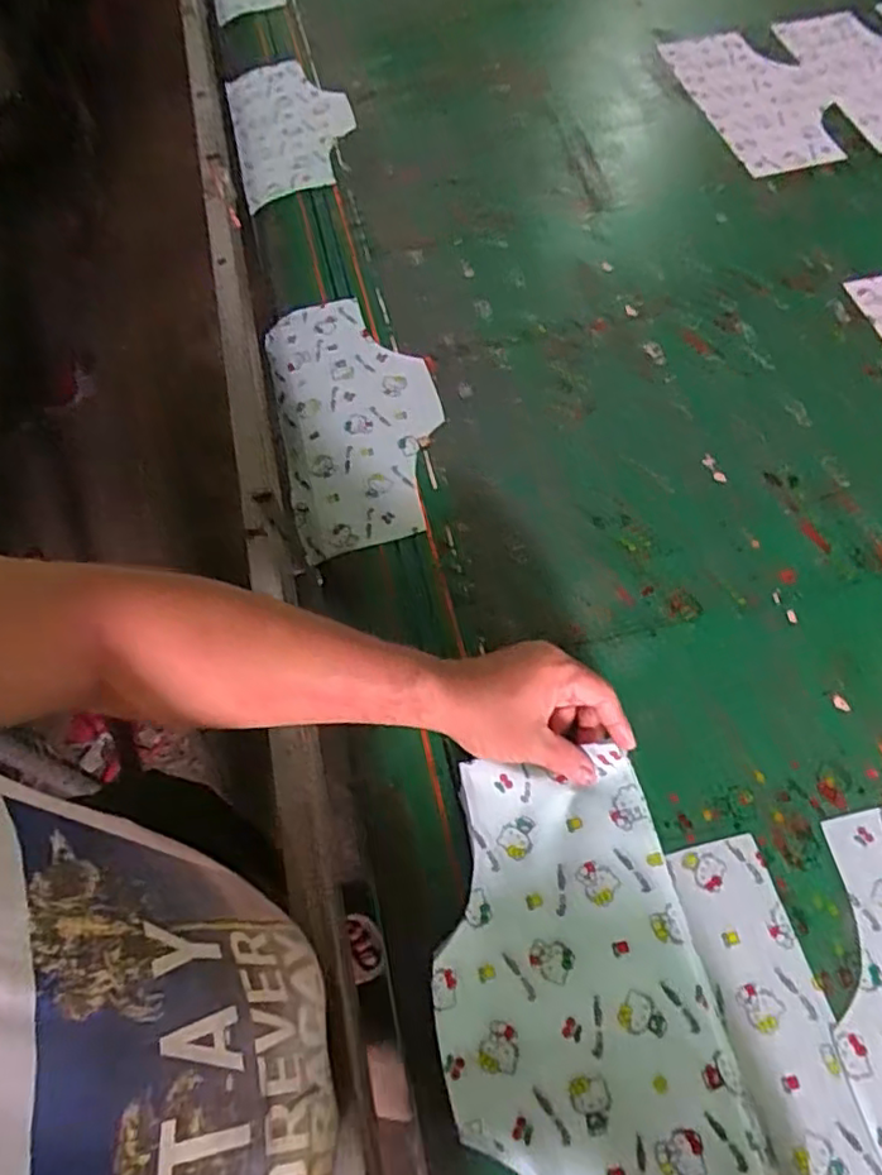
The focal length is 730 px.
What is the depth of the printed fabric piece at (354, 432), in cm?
74.6
